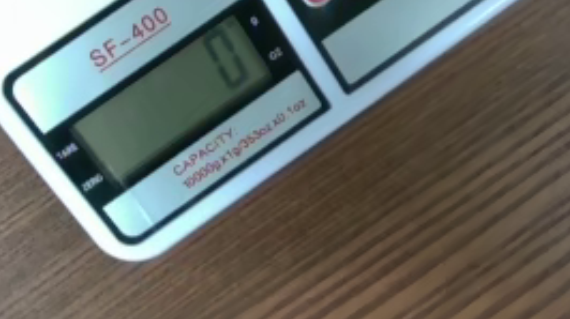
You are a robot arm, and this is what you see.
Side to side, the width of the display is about 0.019 metres.
